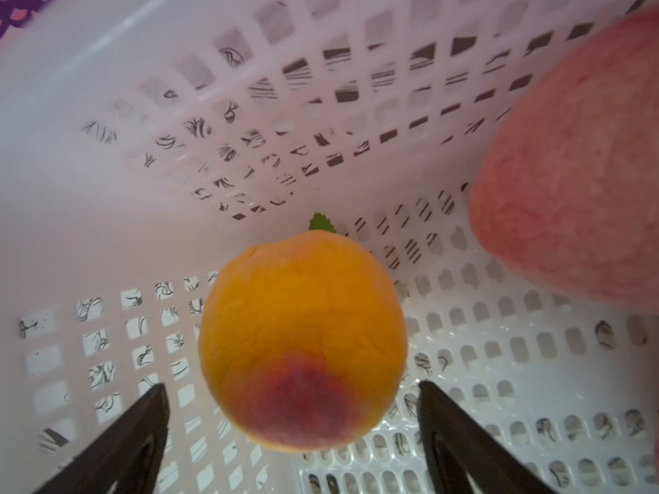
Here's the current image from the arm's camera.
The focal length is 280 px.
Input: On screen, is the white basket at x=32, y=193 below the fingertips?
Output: No.
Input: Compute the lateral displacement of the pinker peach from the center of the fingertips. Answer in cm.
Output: Approximately 6.5cm to the right.
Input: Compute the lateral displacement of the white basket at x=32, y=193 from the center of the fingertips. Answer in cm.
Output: Approximately 7.3cm to the left.
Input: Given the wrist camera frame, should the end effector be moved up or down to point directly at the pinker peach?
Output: Go up.
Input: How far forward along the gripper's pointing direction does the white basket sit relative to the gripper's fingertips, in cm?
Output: Around 1.2cm to go.
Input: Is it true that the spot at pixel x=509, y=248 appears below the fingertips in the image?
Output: No.
